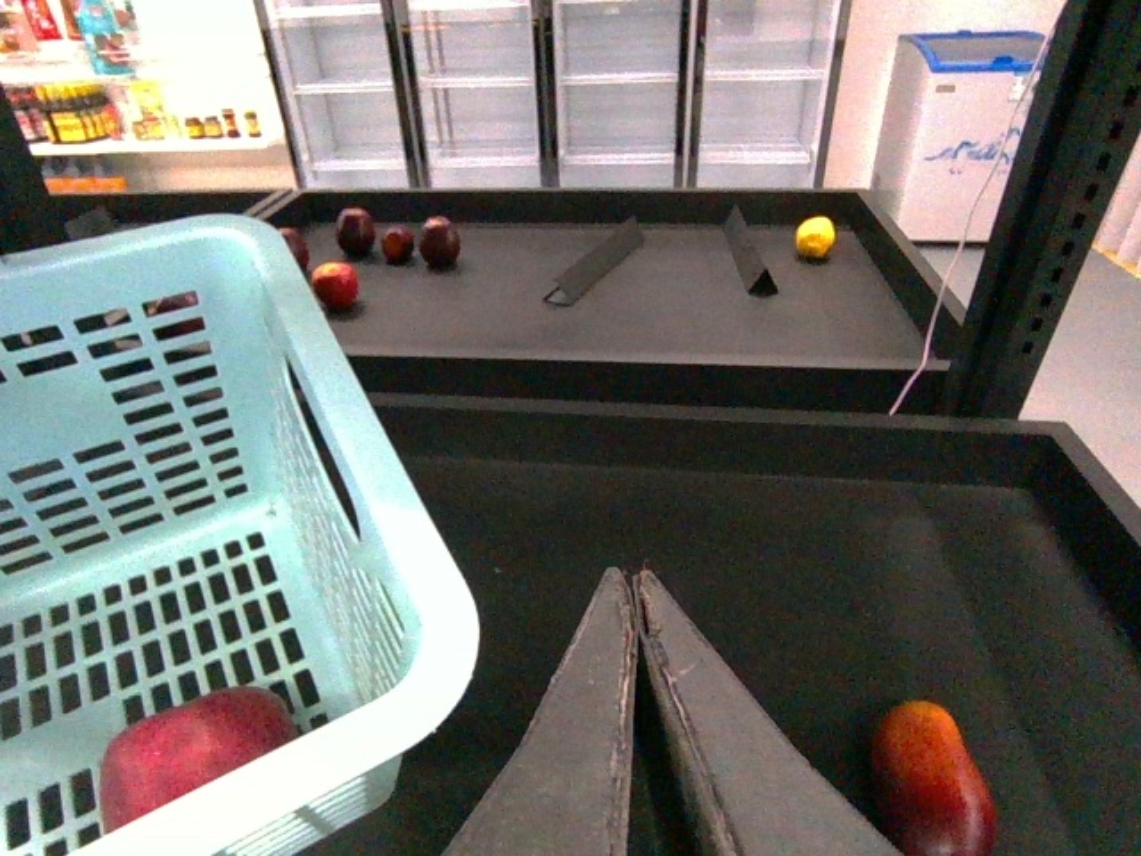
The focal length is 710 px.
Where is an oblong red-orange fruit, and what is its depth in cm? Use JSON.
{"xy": [931, 776], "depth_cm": 44.7}
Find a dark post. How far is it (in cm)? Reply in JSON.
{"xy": [1052, 198], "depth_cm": 62.6}
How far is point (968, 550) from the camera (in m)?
0.690
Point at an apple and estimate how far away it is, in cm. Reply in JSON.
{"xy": [188, 751], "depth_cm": 30.3}
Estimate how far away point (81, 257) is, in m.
0.338
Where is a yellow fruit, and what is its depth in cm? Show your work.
Pixel: (815, 238)
Endpoints: (815, 216), (815, 263)
Size in pixels = 263 - 216 = 47 px
Physical size: about 8.1 cm
Depth = focal length * physical size / size in pixels = 710 * 8.1 / 47 = 122.4 cm
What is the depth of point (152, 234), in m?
0.361
